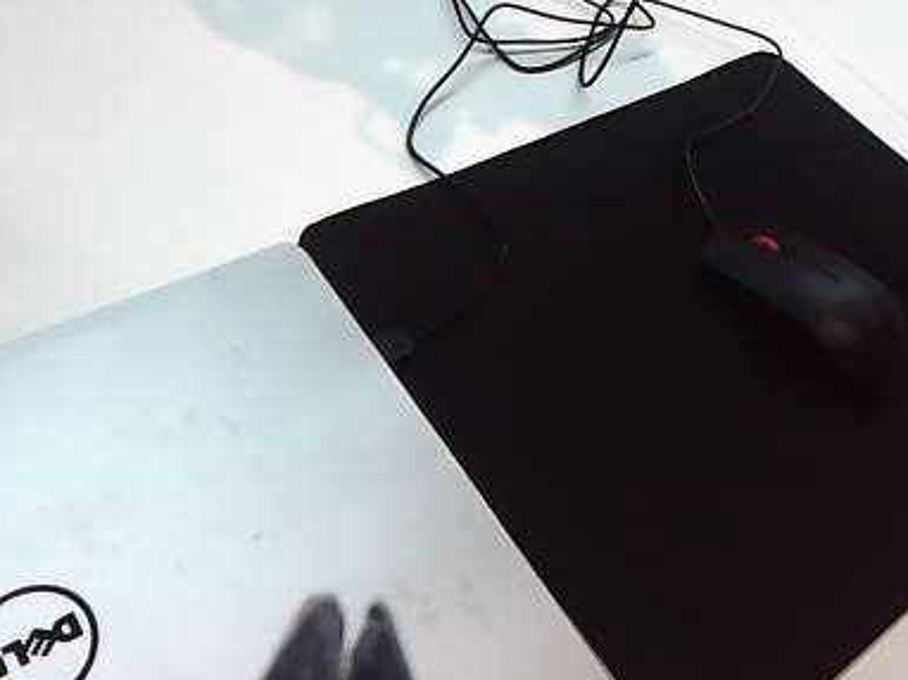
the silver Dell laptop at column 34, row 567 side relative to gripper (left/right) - Left
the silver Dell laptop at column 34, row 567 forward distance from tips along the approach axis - 19.6 centimetres
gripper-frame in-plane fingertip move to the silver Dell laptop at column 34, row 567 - 13.5 centimetres left / 20.3 centimetres down
